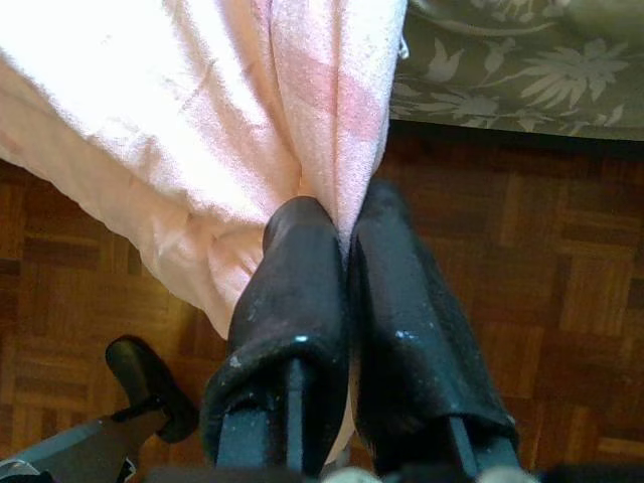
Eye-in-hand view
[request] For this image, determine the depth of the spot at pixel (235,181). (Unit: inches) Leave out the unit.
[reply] 4
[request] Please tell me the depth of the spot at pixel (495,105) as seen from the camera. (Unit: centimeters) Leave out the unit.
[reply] 42
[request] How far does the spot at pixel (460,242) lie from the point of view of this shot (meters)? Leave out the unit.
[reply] 0.70
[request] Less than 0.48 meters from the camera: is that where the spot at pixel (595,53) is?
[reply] Yes
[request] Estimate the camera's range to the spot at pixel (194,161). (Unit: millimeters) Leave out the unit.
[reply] 114
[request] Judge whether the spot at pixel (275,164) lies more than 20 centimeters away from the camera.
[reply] No
